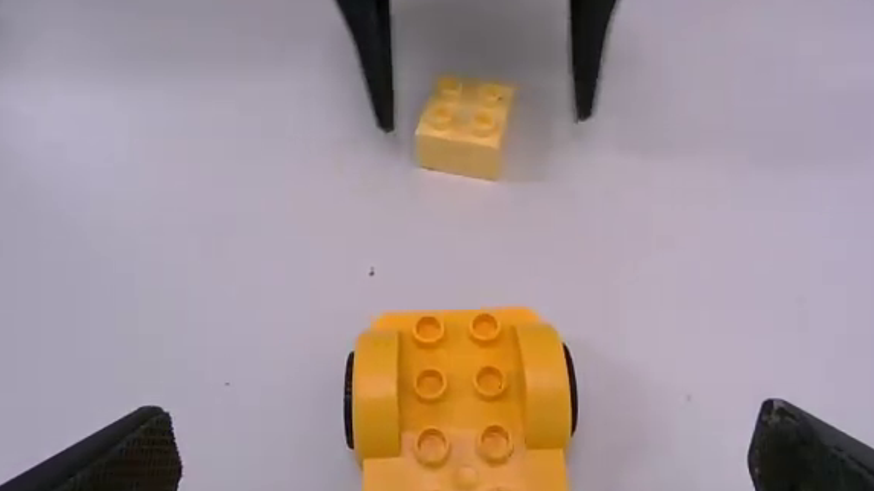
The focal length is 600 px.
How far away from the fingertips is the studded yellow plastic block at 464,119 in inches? Close to 6.0 in.
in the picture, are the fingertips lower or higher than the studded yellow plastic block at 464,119 In the picture, the fingertips appear lower than the studded yellow plastic block at 464,119.
